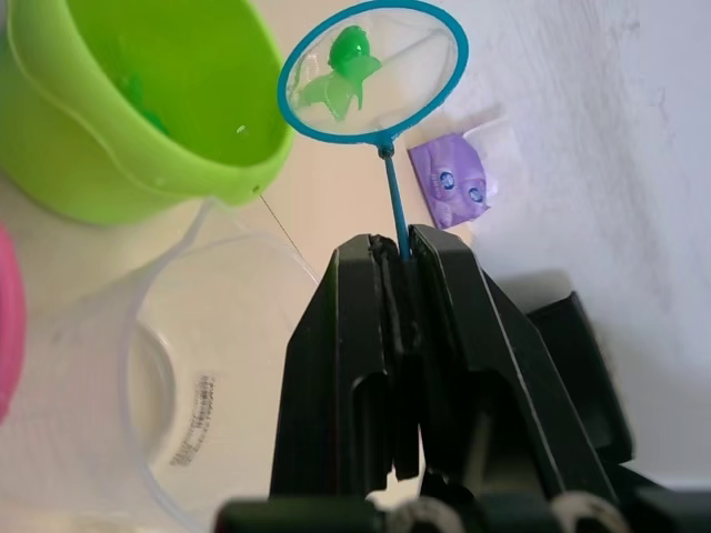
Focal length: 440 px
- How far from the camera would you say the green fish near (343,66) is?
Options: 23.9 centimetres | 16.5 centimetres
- 16.5 centimetres
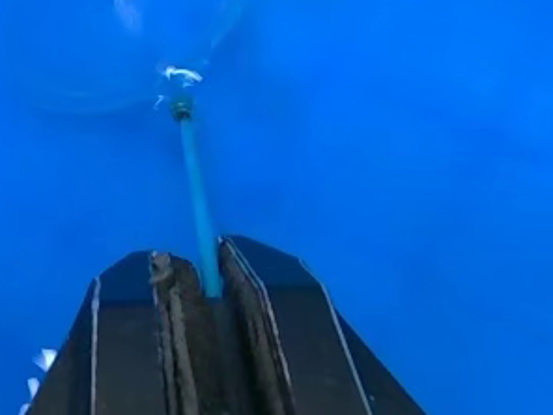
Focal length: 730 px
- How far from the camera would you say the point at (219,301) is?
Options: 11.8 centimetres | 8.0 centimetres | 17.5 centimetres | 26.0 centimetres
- 8.0 centimetres
